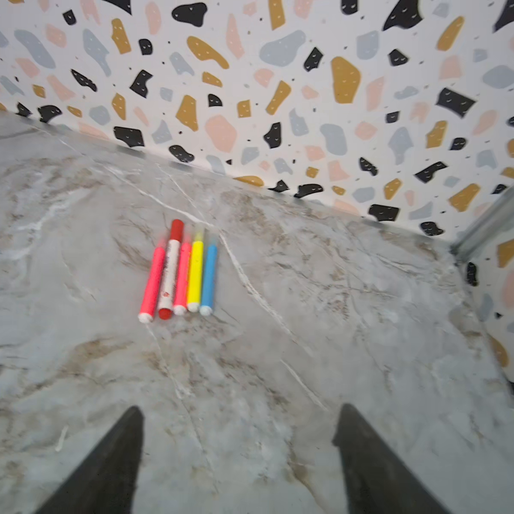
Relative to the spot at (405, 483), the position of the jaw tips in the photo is higher.
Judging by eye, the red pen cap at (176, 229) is 40.6 cm from the camera.
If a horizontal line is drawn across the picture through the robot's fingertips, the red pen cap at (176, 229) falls above it.
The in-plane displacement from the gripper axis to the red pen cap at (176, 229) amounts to 8.5 cm to the left and 6.6 cm down.
